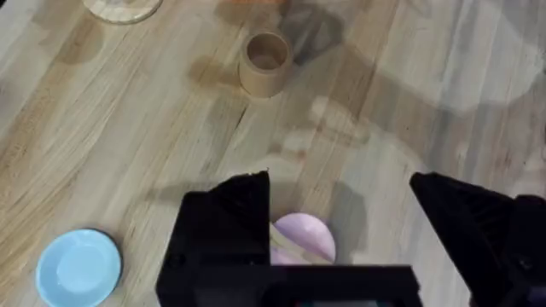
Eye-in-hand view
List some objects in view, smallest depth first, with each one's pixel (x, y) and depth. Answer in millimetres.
- light blue plate: [80, 268]; 315 mm
- pink plate: [308, 231]; 345 mm
- wooden cup: [265, 62]; 367 mm

